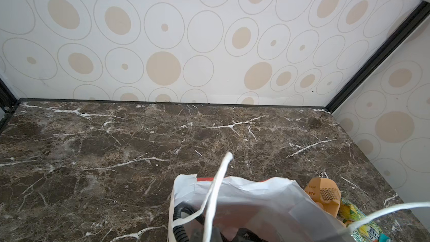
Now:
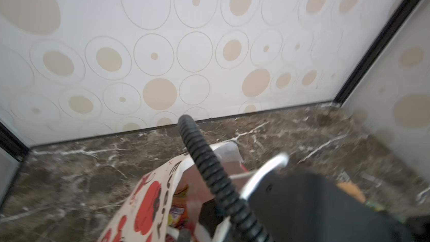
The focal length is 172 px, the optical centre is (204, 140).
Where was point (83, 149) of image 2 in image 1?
[77, 110]
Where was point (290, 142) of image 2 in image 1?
[281, 138]
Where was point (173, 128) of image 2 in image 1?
[172, 107]
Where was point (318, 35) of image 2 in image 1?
[323, 41]
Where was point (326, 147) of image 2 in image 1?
[313, 147]
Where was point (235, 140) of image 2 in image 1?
[231, 127]
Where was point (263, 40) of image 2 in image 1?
[272, 34]
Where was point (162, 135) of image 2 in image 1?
[160, 111]
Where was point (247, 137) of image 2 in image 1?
[242, 126]
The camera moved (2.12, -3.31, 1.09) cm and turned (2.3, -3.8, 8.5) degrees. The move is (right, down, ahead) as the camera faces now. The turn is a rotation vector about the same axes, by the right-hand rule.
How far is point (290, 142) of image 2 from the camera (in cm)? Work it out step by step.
Match in image 1: (281, 138)
Lens distortion: small
With the camera's turn undone = (281, 138) rotated by (-2.3, 3.8, -8.5) degrees = (294, 132)
Disparity in y = 132 - 142 = -10 px
Pixels from centre = 132 - 140 = -8 px
Depth = (focal length * move down - pixels from centre * move ahead) / disparity = (172 * (-3.31) - (-8) * 1.09) / (-10) = (-569.32 - (-8.72)) / (-10) = -560.6 / (-10) = 56.1 cm
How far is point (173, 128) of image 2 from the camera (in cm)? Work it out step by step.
Match in image 1: (172, 107)
Lens distortion: small
With the camera's turn undone = (172, 107) rotated by (-2.3, 3.8, -8.5) degrees = (180, 119)
Disparity in y = 119 - 128 = -9 px, too small to triangulate
Estimated depth ≈ 58.2 cm
